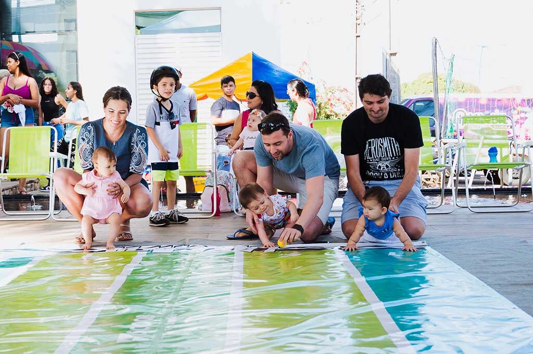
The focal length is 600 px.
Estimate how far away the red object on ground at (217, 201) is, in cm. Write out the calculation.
Opposite edges: (217, 186), (217, 216)
Actual size ~ 27.7 cm
Apparent size = 216 - 186 = 30 px
Distance from the camera = focal length * actual size / apparent size = 600 * 27.7 / 30 = 554.0 cm
